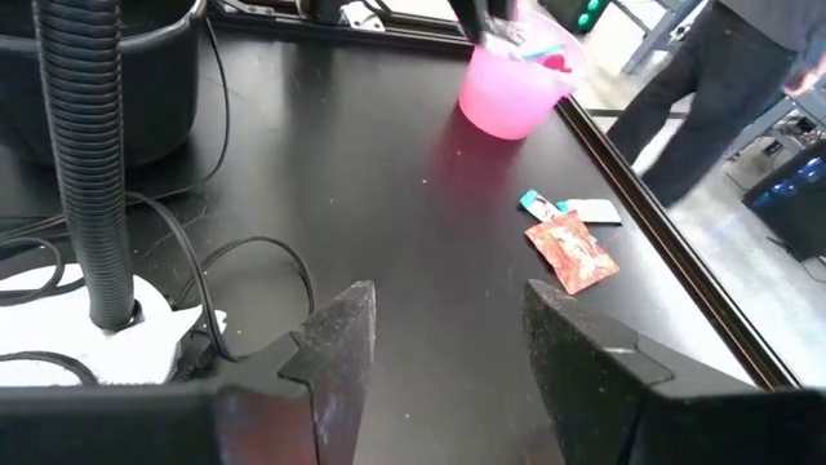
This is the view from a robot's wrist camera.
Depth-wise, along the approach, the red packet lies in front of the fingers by 31.3 centimetres.
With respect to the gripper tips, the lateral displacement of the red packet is 17.4 centimetres to the right.
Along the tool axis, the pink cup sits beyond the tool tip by 43.5 centimetres.
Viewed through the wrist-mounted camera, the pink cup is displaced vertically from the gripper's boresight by 3.4 centimetres up.
